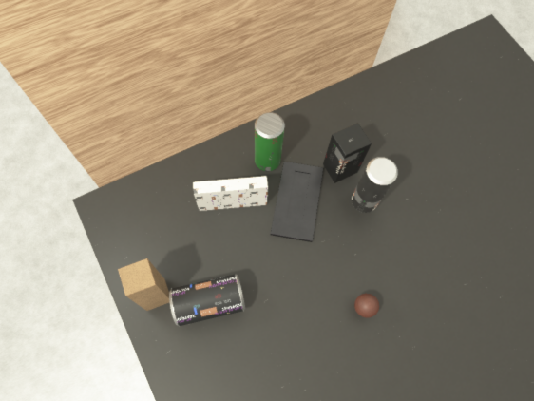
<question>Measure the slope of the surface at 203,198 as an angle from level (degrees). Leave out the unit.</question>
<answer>90</answer>
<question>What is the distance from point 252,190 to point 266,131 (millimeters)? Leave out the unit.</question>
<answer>107</answer>
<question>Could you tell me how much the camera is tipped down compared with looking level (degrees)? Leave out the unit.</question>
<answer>67</answer>
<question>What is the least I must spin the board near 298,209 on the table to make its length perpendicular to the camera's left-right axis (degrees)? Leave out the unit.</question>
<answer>7</answer>
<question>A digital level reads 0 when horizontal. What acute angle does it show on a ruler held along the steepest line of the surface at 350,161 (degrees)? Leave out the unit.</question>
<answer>90</answer>
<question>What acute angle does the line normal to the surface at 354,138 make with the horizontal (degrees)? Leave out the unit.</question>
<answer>90</answer>
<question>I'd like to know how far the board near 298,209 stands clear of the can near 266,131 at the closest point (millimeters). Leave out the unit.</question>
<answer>6</answer>
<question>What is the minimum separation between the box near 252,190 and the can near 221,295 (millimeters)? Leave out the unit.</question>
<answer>142</answer>
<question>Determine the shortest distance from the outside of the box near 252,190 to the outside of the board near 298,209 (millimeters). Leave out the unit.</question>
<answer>18</answer>
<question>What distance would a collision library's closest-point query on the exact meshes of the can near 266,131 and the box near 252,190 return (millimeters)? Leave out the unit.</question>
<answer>50</answer>
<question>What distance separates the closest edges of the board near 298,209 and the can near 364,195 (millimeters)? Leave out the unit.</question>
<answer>63</answer>
